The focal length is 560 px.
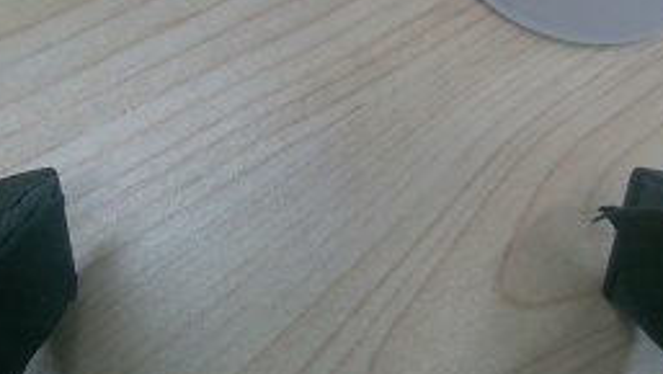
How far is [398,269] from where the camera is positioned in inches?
3.97

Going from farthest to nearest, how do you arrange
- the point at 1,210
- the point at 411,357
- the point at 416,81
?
the point at 416,81, the point at 411,357, the point at 1,210

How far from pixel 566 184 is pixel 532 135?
0.038 feet

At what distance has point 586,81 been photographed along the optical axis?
0.394 ft

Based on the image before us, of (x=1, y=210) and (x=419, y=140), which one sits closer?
(x=1, y=210)

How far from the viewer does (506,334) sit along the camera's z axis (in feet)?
0.320

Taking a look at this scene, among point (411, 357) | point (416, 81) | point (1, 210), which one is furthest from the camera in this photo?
point (416, 81)

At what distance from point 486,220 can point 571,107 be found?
3.2 centimetres

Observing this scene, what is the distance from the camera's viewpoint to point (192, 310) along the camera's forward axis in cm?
9.5

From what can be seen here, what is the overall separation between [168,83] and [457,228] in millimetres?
64

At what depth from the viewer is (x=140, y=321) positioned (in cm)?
9.4

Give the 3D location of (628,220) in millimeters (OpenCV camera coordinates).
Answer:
(44, 5, 86)

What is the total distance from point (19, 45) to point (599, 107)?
12.1 centimetres

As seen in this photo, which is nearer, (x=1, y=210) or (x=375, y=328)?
(x=1, y=210)

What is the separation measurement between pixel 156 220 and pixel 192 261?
0.011 m

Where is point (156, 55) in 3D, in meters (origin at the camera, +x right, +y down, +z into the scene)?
(-0.037, -0.027, 0.115)

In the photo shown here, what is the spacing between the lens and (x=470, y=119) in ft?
0.375

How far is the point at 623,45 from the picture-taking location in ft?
0.407

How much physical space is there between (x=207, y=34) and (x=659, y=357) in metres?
0.105

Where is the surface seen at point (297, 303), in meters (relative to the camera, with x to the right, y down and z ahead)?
(-0.006, 0.020, 0.097)

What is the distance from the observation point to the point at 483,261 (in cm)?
10.2

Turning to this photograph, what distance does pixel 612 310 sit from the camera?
10.1 cm
